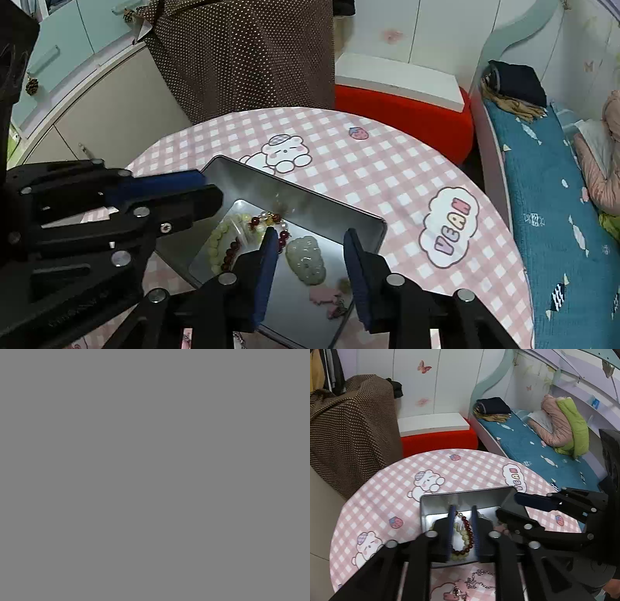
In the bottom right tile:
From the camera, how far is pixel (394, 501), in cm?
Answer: About 21.7 cm
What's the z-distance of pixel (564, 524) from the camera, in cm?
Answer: About 22.6 cm
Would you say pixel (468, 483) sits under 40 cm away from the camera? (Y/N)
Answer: Y
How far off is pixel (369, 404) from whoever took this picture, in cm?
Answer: About 38.6 cm
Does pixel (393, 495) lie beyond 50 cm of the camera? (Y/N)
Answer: N
